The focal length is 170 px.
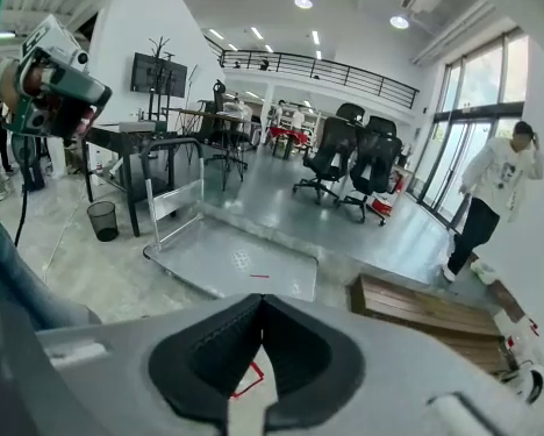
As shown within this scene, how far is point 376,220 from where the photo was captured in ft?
6.983

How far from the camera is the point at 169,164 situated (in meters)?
1.383

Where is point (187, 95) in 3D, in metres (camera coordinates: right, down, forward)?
(-1.879, -2.754, 3.185)

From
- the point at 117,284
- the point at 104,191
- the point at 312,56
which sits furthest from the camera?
the point at 312,56

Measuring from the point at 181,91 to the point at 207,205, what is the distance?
321.9 cm

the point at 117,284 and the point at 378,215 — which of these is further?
the point at 378,215

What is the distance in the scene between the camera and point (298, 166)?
3.758 m

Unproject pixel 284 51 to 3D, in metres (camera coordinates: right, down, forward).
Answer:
(0.573, -6.517, 5.275)

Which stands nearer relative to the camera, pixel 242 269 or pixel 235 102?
pixel 242 269

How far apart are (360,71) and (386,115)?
1.818 metres

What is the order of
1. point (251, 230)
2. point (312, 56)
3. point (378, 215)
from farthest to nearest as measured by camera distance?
point (312, 56) > point (378, 215) > point (251, 230)

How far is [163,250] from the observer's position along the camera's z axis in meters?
1.036

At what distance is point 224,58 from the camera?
5.480 m

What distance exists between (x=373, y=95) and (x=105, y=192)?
299.73 inches

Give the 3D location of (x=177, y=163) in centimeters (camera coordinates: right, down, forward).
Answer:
(-136.0, -78.2, 224.5)

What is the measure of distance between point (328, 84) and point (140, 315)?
7313mm

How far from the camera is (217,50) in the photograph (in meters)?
5.151

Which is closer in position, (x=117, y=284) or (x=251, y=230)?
(x=117, y=284)

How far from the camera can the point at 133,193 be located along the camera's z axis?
1102mm

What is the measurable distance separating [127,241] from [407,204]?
16.549 ft

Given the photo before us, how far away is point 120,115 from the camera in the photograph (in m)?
2.119

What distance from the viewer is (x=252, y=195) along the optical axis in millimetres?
1859

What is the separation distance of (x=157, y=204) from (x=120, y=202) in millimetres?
1244
